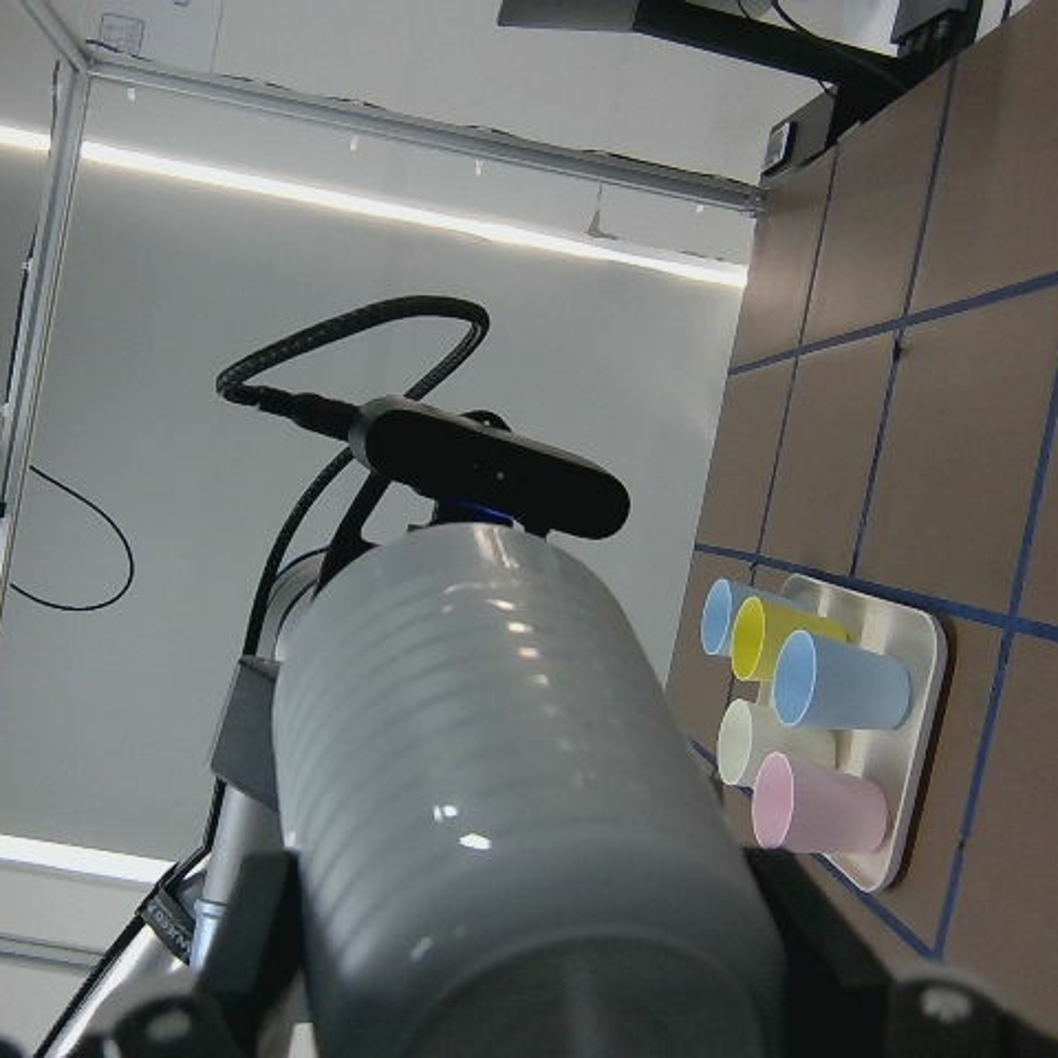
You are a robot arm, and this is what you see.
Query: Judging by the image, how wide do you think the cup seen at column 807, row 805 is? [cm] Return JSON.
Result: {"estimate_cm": 6.3}
